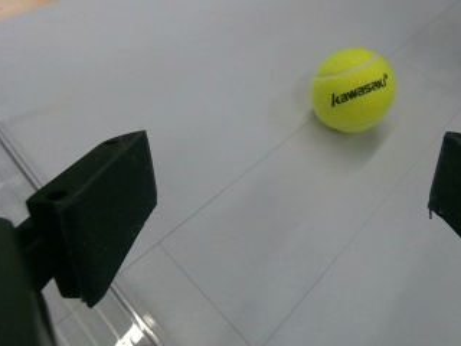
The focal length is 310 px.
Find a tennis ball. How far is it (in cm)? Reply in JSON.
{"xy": [353, 82], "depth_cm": 22.6}
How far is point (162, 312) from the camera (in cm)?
18.0
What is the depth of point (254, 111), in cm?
27.6
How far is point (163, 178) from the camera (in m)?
0.229
